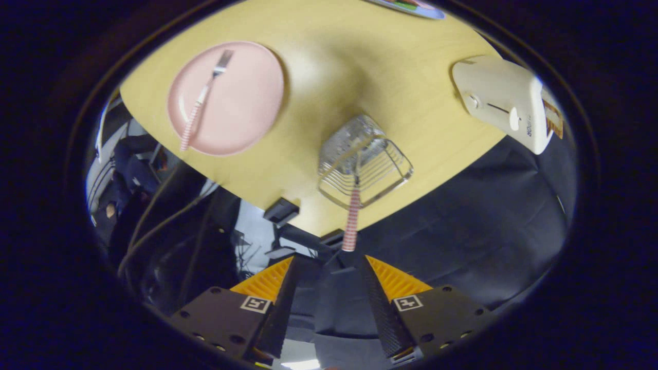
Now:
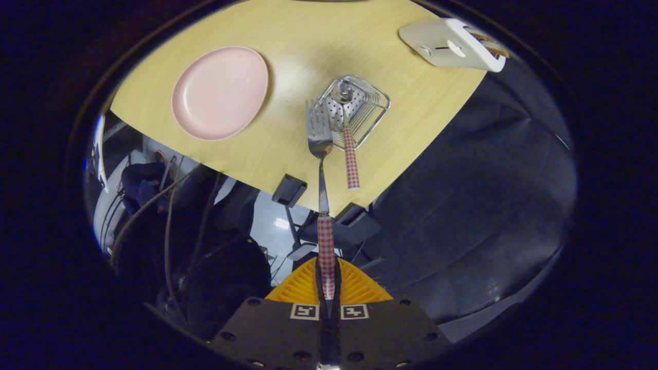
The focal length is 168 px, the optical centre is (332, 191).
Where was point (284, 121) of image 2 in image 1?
[291, 146]
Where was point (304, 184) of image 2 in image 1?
[297, 209]
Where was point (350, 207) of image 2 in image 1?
[337, 232]
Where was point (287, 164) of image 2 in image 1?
[284, 189]
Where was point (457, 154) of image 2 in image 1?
[451, 186]
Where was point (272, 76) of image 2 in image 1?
[288, 90]
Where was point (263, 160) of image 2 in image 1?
[260, 179]
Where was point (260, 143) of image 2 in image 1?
[260, 164]
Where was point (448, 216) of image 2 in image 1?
[426, 242]
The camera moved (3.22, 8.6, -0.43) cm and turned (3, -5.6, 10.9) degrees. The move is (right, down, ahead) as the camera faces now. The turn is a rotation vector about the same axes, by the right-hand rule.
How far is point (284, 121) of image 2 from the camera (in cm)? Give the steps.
In image 1: (291, 146)
Lens distortion: too large to triangulate
Depth by eye: about 26.5 cm
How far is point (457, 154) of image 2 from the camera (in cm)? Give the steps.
In image 1: (451, 186)
Lens distortion: too large to triangulate
Depth by eye: about 58.0 cm
